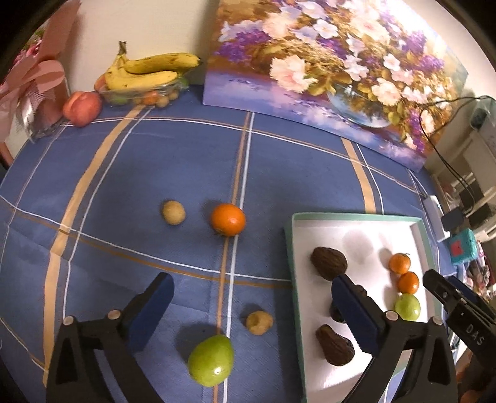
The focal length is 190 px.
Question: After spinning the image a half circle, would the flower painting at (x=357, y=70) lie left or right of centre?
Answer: Left

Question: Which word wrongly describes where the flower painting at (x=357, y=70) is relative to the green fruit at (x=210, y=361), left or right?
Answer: Left

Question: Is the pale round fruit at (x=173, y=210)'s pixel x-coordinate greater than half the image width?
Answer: No

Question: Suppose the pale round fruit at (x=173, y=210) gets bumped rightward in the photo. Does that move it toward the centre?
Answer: Yes

